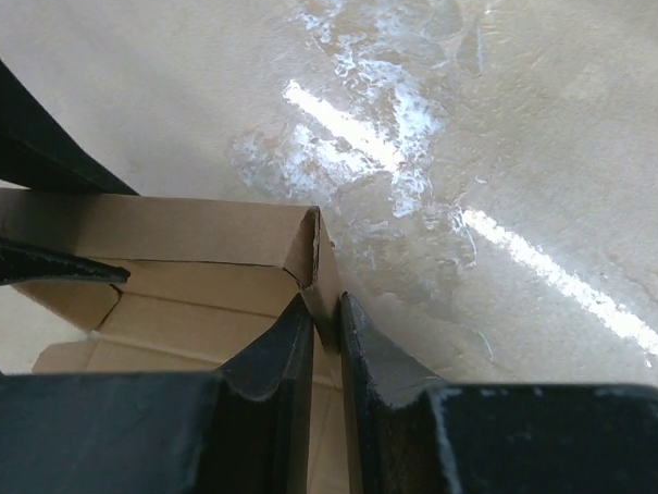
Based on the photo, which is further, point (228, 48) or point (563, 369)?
point (228, 48)

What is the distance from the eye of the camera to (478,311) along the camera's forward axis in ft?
0.558

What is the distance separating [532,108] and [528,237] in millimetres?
52

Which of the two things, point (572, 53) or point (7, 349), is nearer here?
point (572, 53)

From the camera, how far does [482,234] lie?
0.172 m

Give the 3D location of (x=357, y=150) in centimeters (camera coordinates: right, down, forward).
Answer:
(1.2, -4.2, 18.9)

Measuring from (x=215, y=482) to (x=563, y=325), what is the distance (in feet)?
0.516

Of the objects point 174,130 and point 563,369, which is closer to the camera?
point 563,369

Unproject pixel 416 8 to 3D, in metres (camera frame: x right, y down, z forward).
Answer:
(0.038, -0.104, 0.186)

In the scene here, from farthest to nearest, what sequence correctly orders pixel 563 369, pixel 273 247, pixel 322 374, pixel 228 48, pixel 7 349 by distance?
pixel 7 349
pixel 228 48
pixel 322 374
pixel 563 369
pixel 273 247

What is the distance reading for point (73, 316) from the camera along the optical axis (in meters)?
0.194

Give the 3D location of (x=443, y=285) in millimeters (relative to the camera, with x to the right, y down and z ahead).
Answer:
(47, 16, 175)

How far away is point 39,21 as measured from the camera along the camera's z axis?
251 mm

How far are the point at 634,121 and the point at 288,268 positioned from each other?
0.144m

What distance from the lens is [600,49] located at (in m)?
0.164

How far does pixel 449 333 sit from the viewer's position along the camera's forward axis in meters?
0.173

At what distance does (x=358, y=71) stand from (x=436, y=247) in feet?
0.283

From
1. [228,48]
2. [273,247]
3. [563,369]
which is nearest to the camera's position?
[273,247]

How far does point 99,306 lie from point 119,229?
0.298 feet

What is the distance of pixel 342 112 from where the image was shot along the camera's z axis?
0.632 ft

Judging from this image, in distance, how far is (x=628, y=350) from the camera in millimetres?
154

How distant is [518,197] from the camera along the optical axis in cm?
16.9

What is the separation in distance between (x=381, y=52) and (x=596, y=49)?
85mm
